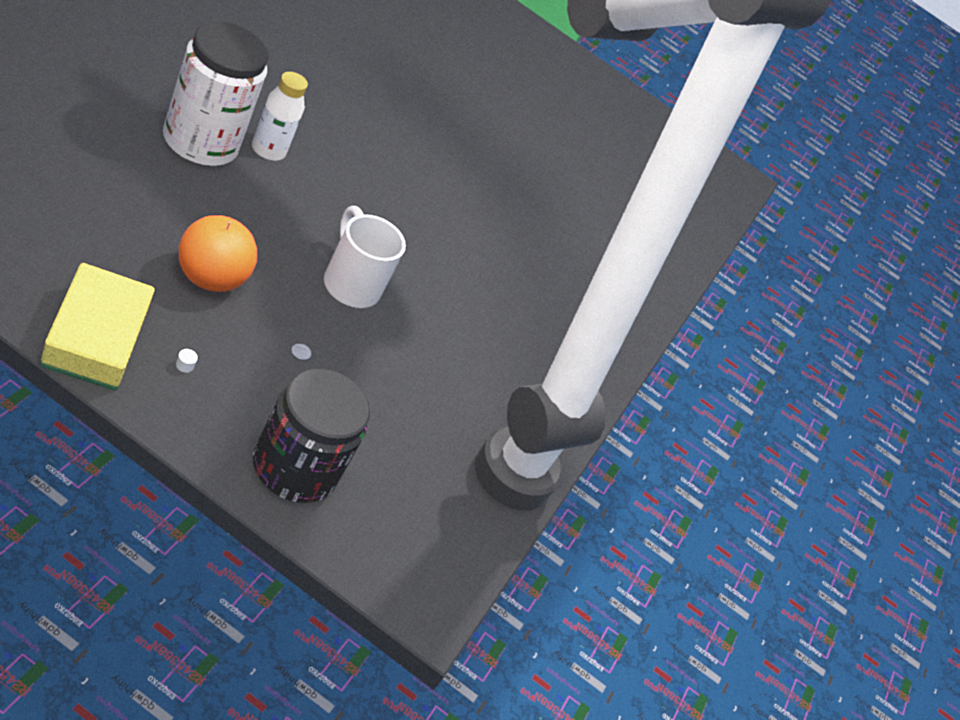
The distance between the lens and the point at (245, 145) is 1.5 m.
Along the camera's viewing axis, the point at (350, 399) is 1.2 m out.
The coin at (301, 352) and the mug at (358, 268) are 0.1 m apart.
